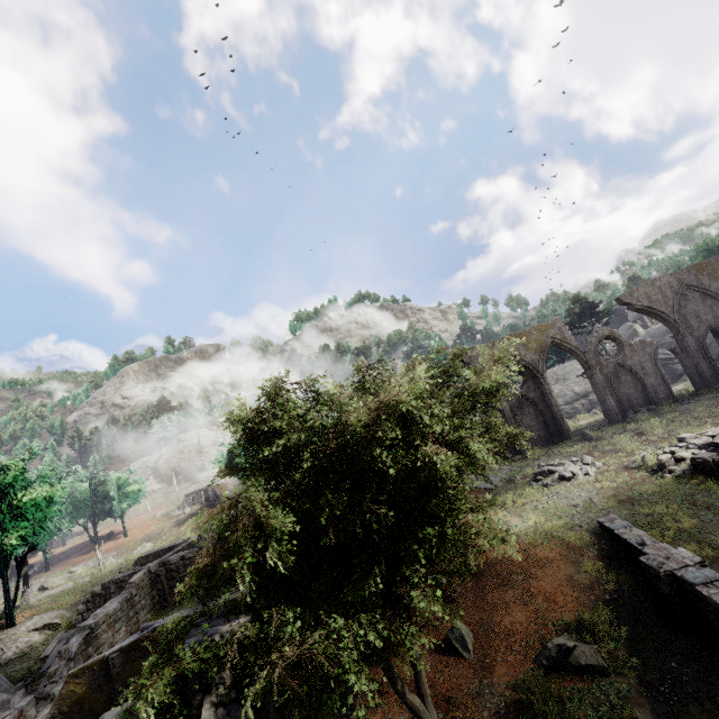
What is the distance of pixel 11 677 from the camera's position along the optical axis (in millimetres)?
17469

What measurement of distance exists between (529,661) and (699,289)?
3343 cm

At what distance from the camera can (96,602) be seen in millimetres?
20734

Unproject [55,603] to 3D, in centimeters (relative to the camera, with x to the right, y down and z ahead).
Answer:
(-1997, 1606, 2362)

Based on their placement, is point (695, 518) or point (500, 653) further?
point (695, 518)

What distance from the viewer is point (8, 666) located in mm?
18562

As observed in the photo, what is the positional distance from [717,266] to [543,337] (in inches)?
587

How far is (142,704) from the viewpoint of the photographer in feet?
20.6

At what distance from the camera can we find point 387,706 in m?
10.8

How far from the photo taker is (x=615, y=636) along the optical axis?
10523 millimetres

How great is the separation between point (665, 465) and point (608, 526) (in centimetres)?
677

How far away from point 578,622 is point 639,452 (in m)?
14.7

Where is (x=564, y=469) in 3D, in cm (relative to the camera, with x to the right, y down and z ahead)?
(1252, 669, 2195)

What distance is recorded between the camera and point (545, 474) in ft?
74.2

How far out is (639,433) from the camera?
24.8 metres

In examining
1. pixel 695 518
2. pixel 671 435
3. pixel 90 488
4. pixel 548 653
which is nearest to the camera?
pixel 548 653

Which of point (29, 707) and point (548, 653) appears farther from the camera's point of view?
point (29, 707)

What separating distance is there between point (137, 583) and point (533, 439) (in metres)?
28.7

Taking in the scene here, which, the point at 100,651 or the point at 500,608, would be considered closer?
the point at 500,608

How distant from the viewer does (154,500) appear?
73750mm

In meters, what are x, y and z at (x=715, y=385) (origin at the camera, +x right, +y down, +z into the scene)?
(28.03, 2.08, 28.34)

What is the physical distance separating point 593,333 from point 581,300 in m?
25.1

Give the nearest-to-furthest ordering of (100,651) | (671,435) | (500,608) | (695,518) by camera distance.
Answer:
1. (500,608)
2. (695,518)
3. (100,651)
4. (671,435)
